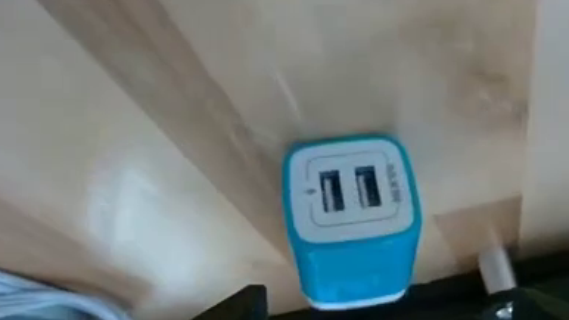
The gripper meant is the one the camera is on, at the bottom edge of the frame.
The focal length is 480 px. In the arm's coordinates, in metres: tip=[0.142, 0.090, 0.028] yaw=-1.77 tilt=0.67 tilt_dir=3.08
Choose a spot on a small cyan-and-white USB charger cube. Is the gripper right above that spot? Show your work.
Small cyan-and-white USB charger cube: at (351, 195)
Spot straight below the gripper: (382, 241)
Offset right in the image ≈ -0.007 m
Offset up in the image ≈ 0.005 m
Image right, in the arm's axes = (cos(yaw), sin(yaw)) = (cos(-1.77), sin(-1.77)) = (-0.198, -0.980)
Image up, in the arm's axes = (-sin(yaw), cos(yaw)) = (0.980, -0.198)
Move = offset right × image right + offset up × image up = -0.007 × (-0.198, -0.980) + 0.005 × (0.980, -0.198) = (0.006, 0.006) m
Target = tip + move = (0.142, 0.090) + (0.006, 0.006) = (0.148, 0.096) m
Distance to move = √(0.006² + 0.006²) = 0.008 m
Lined up (within 0.02 m)? 0.008 < 0.02, so yes
